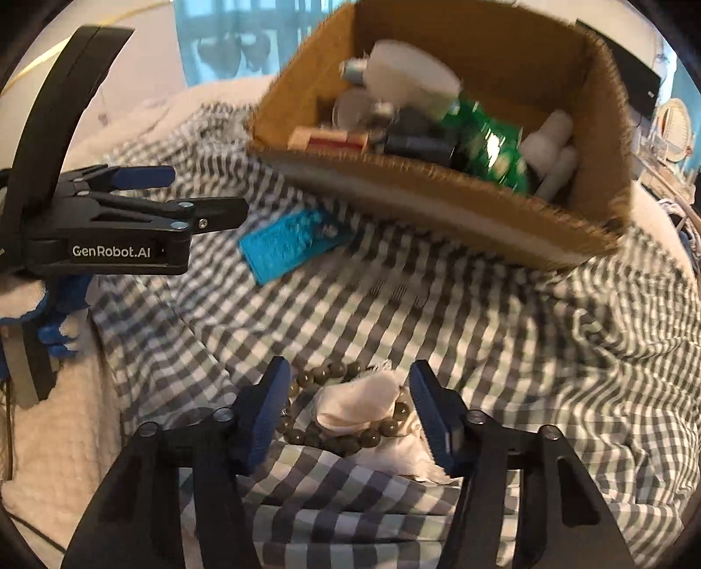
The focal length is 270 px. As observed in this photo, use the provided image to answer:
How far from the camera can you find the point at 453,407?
82 millimetres

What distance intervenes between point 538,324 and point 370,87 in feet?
0.763

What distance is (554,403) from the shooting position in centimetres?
13.1

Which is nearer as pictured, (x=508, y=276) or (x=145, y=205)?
(x=145, y=205)

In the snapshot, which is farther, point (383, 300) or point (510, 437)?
point (383, 300)

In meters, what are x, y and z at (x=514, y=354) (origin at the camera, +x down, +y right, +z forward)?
(0.045, 0.124, 0.174)

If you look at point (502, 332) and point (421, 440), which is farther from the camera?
point (502, 332)

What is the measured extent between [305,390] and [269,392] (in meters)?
0.085

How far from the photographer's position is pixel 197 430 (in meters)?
0.065

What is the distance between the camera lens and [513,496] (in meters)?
0.097

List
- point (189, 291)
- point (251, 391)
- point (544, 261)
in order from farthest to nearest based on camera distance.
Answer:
point (189, 291) > point (544, 261) > point (251, 391)

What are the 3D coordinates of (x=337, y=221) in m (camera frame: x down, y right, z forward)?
(-0.073, -0.013, 0.261)

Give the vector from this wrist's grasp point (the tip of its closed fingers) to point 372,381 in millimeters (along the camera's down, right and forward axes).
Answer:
(11, 10, 13)

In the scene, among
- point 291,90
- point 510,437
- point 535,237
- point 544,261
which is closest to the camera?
point 510,437

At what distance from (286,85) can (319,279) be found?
17.8cm

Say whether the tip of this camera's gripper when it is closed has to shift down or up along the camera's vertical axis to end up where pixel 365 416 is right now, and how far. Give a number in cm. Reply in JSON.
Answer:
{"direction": "down", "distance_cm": 3.0}

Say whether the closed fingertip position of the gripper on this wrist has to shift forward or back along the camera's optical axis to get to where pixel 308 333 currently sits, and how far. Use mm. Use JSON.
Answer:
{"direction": "forward", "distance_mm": 67}

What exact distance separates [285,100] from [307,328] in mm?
197

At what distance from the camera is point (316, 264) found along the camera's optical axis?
23.5 cm

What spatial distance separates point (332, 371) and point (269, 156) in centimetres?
16.5

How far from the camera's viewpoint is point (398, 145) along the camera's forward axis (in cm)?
14.2

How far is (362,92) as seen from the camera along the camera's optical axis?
189 mm

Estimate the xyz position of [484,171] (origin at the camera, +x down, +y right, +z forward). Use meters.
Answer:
(-0.067, 0.073, 0.123)

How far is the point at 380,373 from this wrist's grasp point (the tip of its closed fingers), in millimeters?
24

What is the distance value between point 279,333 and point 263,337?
0.52 inches

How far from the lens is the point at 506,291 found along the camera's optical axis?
205mm

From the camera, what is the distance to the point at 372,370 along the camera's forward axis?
0.179 m
